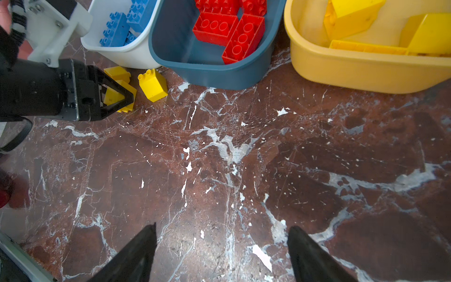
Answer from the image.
- From the camera's view, is it false that the small yellow lego at <152, 81> is to the right of the gripper?
= yes
- If you had to point to where the small yellow lego at <152, 81> isn't, would you point right or left of centre?
= right
